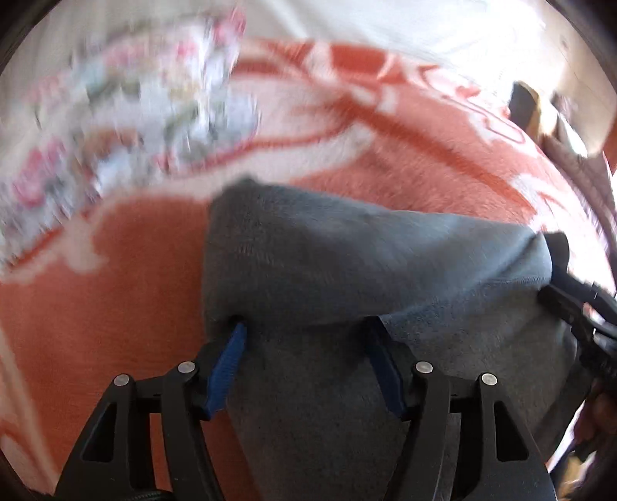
* **pixel (132, 94) z distance from camera:** 0.147 meters.
* **camera range to pixel (196, 373):** 0.070 meters.
* **Euclidean pixel (137, 208)–pixel (196, 373):** 0.162 meters.
* **spatial distance pixel (122, 236) to pixel (345, 91):** 0.325 meters.
* **distance from camera to pixel (194, 300):** 0.140 meters.
